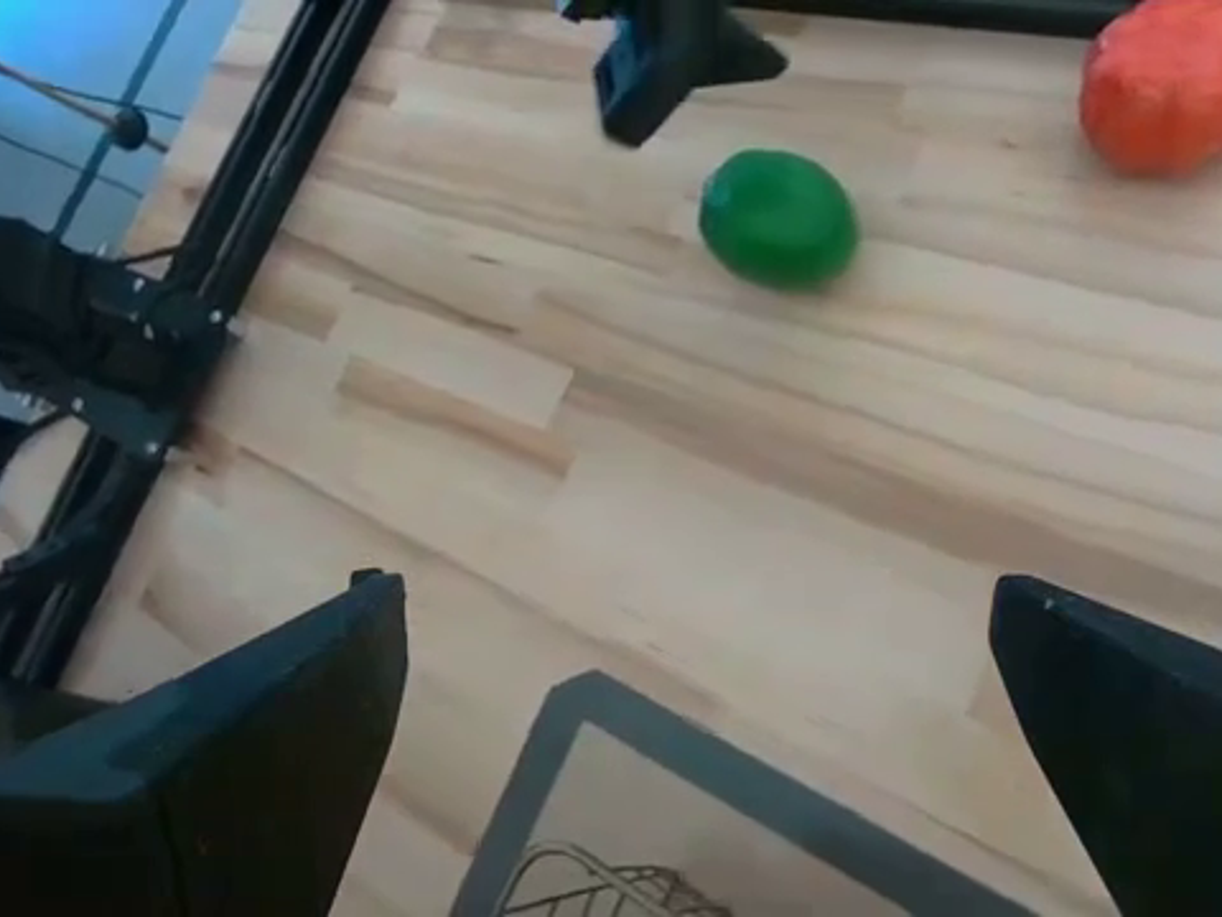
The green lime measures 8 cm across.
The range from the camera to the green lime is 41 cm.
